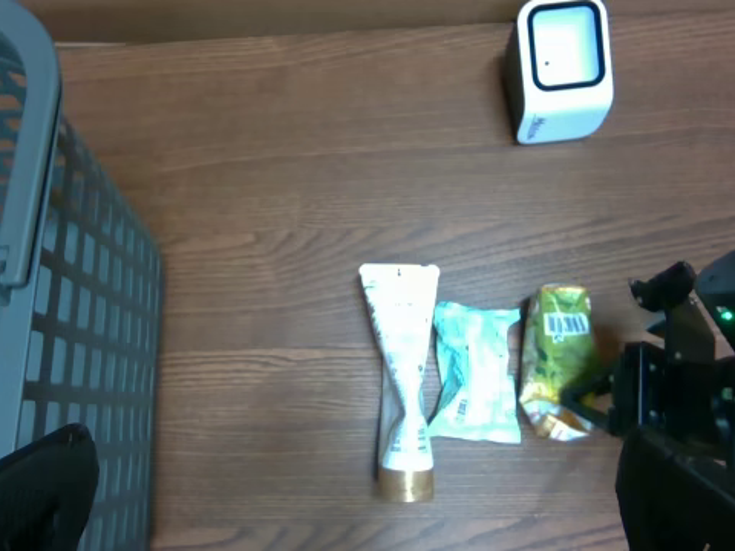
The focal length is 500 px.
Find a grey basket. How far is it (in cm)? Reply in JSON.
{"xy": [11, 274], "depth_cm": 22.7}
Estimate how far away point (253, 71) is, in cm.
58.2
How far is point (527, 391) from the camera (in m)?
0.43
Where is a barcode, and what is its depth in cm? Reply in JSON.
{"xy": [562, 323], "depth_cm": 43.4}
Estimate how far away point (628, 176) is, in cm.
52.7
